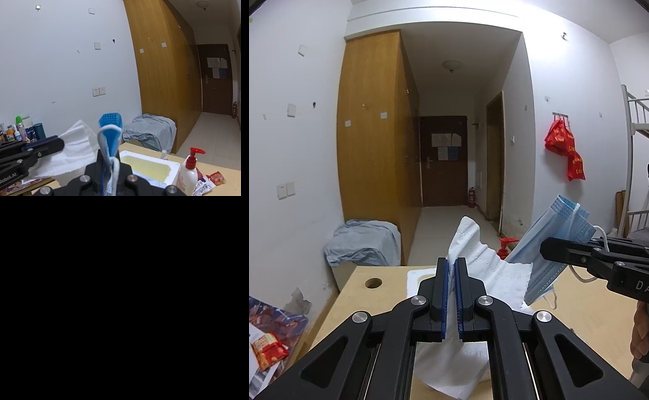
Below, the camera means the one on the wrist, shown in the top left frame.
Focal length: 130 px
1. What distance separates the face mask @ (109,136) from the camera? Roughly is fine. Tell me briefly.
It's roughly 9 centimetres from the lens.
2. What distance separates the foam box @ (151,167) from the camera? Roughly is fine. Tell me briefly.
It's roughly 29 centimetres from the lens.
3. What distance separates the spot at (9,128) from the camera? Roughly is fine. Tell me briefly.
It's roughly 70 centimetres from the lens.
